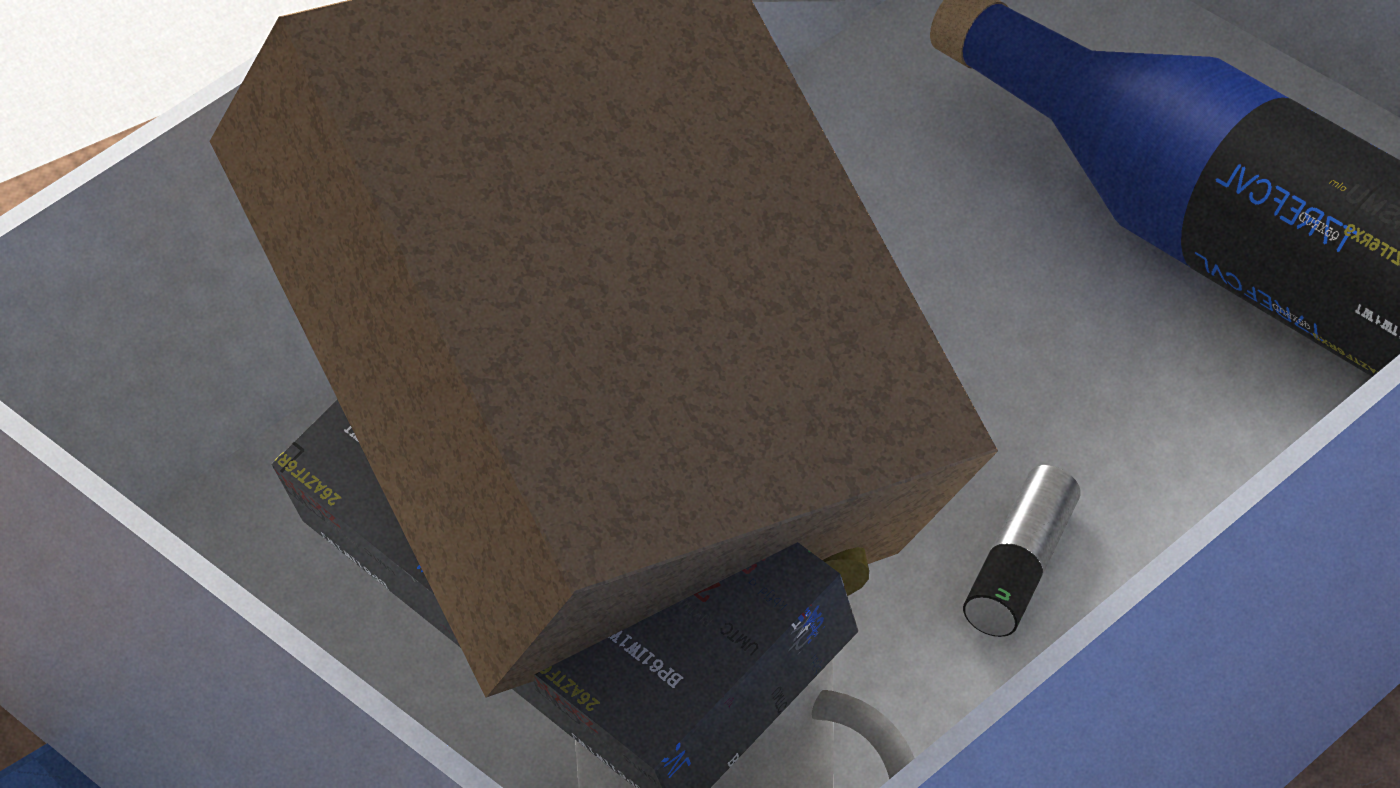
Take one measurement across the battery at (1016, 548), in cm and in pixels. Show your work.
Physical span ≈ 2.1 cm
Endpoints: (996, 538), (1047, 563)
Span in pixels = √((1047 − 996)² + (563 − 538)²) = 57 px
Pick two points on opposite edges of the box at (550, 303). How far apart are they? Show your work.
Physical span ≈ 18.1 cm
Endpoints: (342, 407), (838, 160)
Span in pixels = √((838 − 342)² + (407 − 160)²) = 554 px
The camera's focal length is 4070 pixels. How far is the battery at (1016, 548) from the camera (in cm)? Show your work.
Distance from the camera = focal length × physical span / span in pixels = 4070 × 2.1 / 57 = 149.9 cm
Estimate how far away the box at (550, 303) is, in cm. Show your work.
Distance from the camera = focal length × physical span / span in pixels = 4070 × 18.1 / 554 = 133.0 cm
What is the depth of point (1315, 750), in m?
1.427
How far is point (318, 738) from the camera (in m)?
1.272
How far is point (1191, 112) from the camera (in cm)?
156.0
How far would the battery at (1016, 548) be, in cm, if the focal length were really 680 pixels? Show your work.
Distance from the camera = focal length × physical span / span in pixels = 680 × 2.1 / 57 = 25.1 cm
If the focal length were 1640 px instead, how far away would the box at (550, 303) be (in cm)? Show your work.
Distance from the camera = focal length × physical span / span in pixels = 1640 × 18.1 / 554 = 53.6 cm
